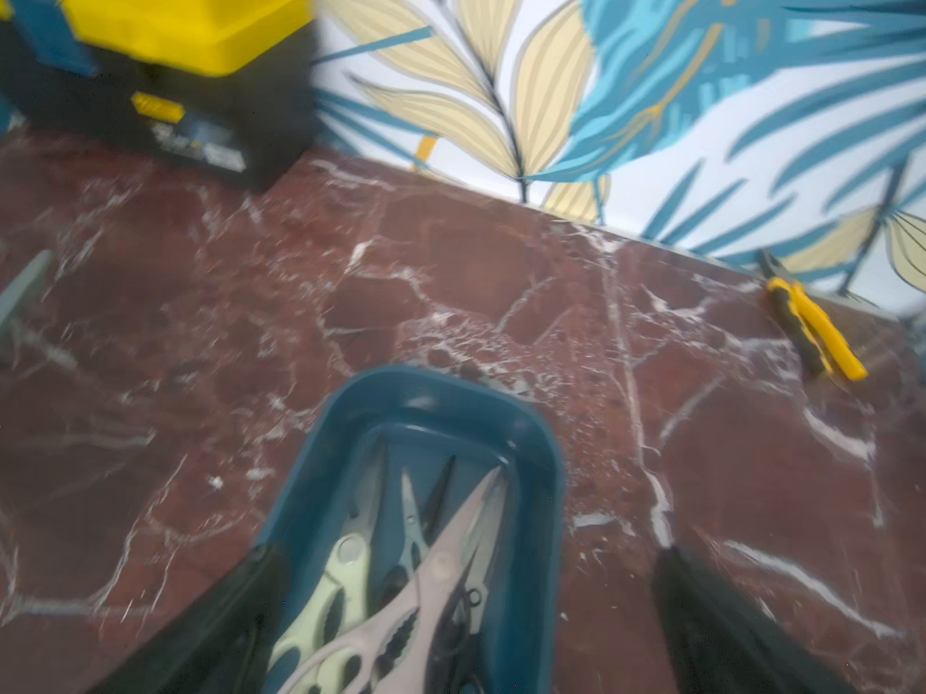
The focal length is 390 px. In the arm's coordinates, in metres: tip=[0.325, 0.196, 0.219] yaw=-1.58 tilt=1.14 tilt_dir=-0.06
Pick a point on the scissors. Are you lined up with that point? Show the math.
Scissors: at (433, 591)
Going straight down, the gripper lands at: (433, 630)
Error right in the picture ≈ -0.001 m
Error up in the picture ≈ 0.019 m
Picture right, in the arm's axes = (cos(yaw), sin(yaw)) = (cos(-1.58), sin(-1.58)) = (-0.009, -1.000)
Picture up, in the arm's axes = (-sin(yaw), cos(yaw)) = (1.000, -0.009)
Move = error right * picture right + error up * picture up = -0.001 * (-0.009, -1.000) + 0.019 * (1.000, -0.009) = (0.019, 0.001) m
New position = tip + move = (0.325, 0.196) + (0.019, 0.001) = (0.344, 0.197) m
Length of the move = sqrt(0.019^2 + 0.001^2) = 0.019 m
Lined up (within 0.02 m)? 0.019 < 0.02, so yes
